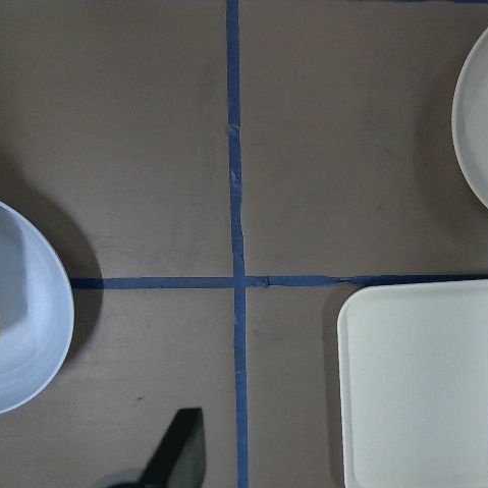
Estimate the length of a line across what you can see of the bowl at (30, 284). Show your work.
True span ≈ 15.6 cm
Edge pixels: (27, 220), (27, 400)
Apparent span = 400 - 220 = 180 px
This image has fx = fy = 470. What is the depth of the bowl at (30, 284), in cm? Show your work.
Distance = focal length × true span / apparent span = 470 × 15.6 / 180 = 40.7 cm
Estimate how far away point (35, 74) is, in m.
0.386
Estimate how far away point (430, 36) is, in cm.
39.3
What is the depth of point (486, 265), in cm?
42.7
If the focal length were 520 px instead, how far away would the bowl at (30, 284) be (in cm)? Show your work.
Distance = focal length × true span / apparent span = 520 × 15.6 / 180 = 45.1 cm
